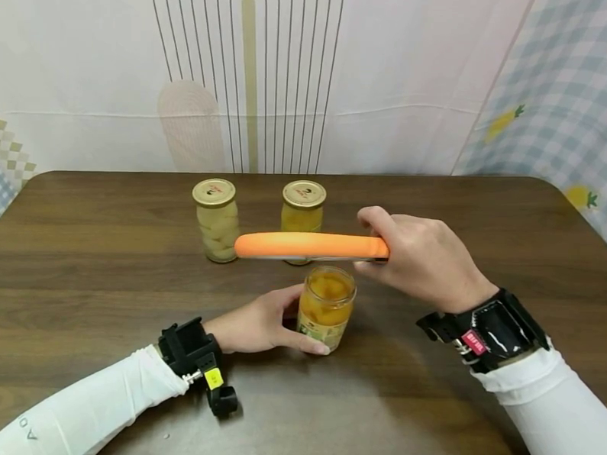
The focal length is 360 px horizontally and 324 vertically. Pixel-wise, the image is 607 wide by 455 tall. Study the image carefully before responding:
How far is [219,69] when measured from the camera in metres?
0.52

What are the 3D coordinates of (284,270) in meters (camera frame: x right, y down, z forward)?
(-0.029, 0.070, 0.547)

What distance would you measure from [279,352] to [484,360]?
0.22 meters

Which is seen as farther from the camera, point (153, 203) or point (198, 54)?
point (153, 203)

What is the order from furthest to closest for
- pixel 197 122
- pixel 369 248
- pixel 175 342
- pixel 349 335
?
pixel 197 122, pixel 349 335, pixel 175 342, pixel 369 248

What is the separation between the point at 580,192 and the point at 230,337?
64.8 cm

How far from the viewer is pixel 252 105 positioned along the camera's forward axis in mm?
576

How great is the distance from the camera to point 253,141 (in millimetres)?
638

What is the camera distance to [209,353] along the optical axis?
1.245ft

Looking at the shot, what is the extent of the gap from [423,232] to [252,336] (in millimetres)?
213

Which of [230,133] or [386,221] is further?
[230,133]

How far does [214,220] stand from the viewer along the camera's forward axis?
478 millimetres

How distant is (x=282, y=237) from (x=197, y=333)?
16.5cm

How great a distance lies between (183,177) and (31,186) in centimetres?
28.2

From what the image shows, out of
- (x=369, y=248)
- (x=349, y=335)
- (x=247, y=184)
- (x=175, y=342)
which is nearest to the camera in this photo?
(x=369, y=248)

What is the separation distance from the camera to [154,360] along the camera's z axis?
0.36 metres

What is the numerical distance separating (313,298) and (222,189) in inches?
7.62

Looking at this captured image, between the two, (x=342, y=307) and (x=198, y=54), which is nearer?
(x=342, y=307)

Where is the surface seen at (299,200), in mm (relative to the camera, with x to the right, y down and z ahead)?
(-5, -37, 454)

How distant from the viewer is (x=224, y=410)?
377 mm

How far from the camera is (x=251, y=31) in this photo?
0.48 meters

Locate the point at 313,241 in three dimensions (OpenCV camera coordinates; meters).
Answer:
(0.009, 0.013, 0.317)

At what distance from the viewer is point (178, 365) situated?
366 mm
